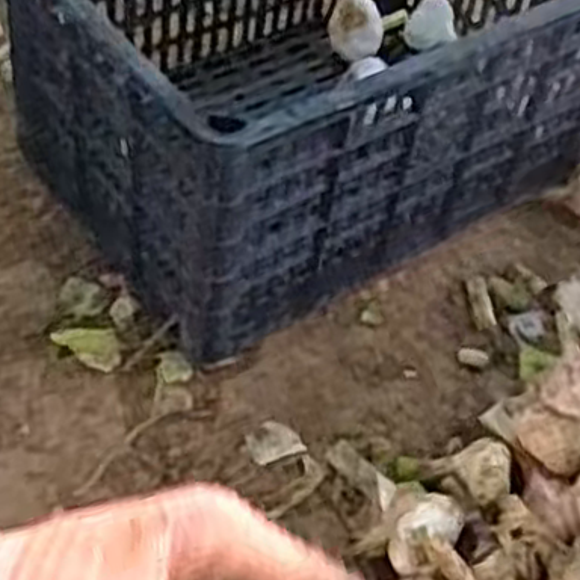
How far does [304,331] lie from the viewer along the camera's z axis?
86.5 cm

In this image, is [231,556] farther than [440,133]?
No

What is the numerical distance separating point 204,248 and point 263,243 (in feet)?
0.155

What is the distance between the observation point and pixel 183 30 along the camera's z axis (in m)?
0.973

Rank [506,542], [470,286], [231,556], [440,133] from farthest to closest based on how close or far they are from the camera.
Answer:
[470,286] → [440,133] → [506,542] → [231,556]

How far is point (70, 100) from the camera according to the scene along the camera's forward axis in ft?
2.737

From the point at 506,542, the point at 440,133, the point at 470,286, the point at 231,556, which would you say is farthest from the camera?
the point at 470,286

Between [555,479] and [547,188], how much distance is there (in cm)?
33.5

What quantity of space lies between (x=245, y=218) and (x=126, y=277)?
0.575 feet

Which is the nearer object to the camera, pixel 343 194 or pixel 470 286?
pixel 343 194

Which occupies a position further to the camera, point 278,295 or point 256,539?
point 278,295

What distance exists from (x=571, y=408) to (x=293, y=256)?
224mm

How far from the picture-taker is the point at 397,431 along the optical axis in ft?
2.668

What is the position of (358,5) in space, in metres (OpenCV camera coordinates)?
(0.063, -0.263, 0.988)

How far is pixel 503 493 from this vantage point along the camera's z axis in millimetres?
746

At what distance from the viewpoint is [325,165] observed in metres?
0.741

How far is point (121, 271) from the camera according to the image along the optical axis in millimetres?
873

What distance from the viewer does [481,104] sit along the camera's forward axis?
0.829 metres

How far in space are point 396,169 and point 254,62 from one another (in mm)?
283

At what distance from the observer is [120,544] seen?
0.751 feet

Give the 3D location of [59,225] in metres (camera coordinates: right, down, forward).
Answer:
(-0.191, -0.054, 0.904)

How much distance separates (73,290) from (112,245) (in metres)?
0.050

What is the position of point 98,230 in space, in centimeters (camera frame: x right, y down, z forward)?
(-15.6, -4.9, 89.1)
